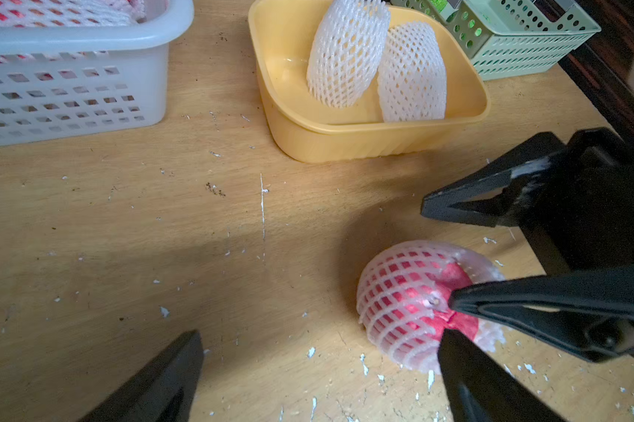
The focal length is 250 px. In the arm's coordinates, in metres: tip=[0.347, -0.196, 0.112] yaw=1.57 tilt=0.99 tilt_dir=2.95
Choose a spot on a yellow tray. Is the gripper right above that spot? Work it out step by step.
Yellow tray: pixel (320, 133)
Where the gripper would land: (276, 345)
Offset right in the image ≈ 0.016 m
Offset up in the image ≈ 0.137 m
Image right, in the arm's axes = (cos(yaw), sin(yaw)) = (cos(1.57), sin(1.57)) = (0.001, 1.000)
Image up, in the arm's axes = (-sin(yaw), cos(yaw)) = (-1.000, 0.001)
Move = offset right * image right + offset up * image up = 0.016 * (0.001, 1.000) + 0.137 * (-1.000, 0.001) = (-0.137, 0.016) m
Target = tip + move = (0.347, -0.196) + (-0.137, 0.016) = (0.210, -0.180) m
Distance to move = sqrt((-0.137)^2 + 0.016^2) = 0.138 m
Lined up (within 0.02 m)? 0.138 >= 0.02, so no
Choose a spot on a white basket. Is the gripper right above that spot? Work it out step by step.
White basket: pixel (75, 81)
Where the gripper would land: (276, 345)
Offset right in the image ≈ -0.138 m
Offset up in the image ≈ 0.129 m
Image right, in the arm's axes = (cos(yaw), sin(yaw)) = (cos(1.57), sin(1.57)) = (0.001, 1.000)
Image up, in the arm's axes = (-sin(yaw), cos(yaw)) = (-1.000, 0.001)
Move = offset right * image right + offset up * image up = -0.138 * (0.001, 1.000) + 0.129 * (-1.000, 0.001) = (-0.129, -0.138) m
Target = tip + move = (0.347, -0.196) + (-0.129, -0.138) = (0.218, -0.334) m
Distance to move = sqrt((-0.129)^2 + (-0.138)^2) = 0.189 m
Lined up (within 0.02 m)? 0.189 >= 0.02, so no
